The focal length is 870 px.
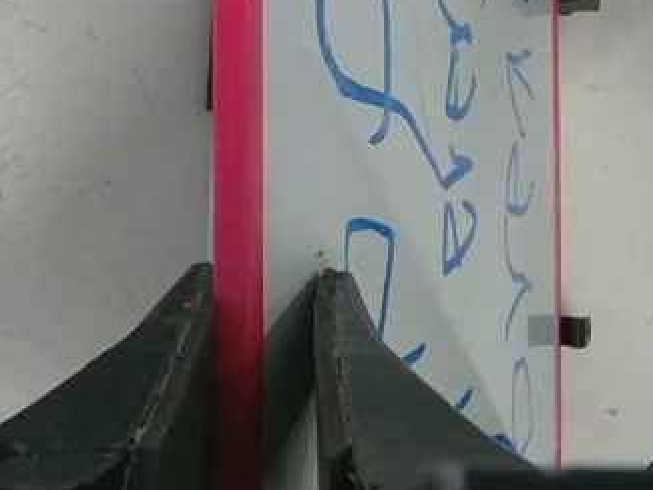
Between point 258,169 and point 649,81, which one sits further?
point 649,81

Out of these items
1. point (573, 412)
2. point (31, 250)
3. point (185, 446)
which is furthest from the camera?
point (573, 412)

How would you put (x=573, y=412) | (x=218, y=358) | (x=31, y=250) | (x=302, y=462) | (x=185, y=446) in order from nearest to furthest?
1. (x=185, y=446)
2. (x=218, y=358)
3. (x=302, y=462)
4. (x=31, y=250)
5. (x=573, y=412)

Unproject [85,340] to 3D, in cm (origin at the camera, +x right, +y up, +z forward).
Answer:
(-8.7, -3.4, 31.4)

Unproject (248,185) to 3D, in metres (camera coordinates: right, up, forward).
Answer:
(-0.012, 0.009, 0.128)

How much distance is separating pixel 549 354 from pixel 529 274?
0.190 ft

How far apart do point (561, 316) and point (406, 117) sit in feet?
0.755

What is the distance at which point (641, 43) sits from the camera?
0.425m

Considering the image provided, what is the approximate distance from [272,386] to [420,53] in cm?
10.5

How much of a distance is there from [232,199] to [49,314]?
0.658 ft

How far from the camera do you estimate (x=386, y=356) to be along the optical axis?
0.103 metres

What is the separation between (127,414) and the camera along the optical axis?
8.5cm

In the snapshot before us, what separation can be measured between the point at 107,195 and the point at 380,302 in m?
0.166

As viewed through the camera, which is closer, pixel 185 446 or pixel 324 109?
pixel 185 446

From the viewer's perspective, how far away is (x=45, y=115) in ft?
0.997

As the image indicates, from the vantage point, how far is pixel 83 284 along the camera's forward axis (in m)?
0.313

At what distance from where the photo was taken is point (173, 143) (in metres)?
0.325

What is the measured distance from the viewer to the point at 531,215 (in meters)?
0.333

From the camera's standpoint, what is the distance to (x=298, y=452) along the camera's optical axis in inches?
5.42

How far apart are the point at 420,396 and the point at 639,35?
15.02 inches

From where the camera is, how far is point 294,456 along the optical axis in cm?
13.6

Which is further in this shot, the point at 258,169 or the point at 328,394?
the point at 258,169

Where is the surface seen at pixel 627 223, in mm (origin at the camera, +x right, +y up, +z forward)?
(145, 11, 425)
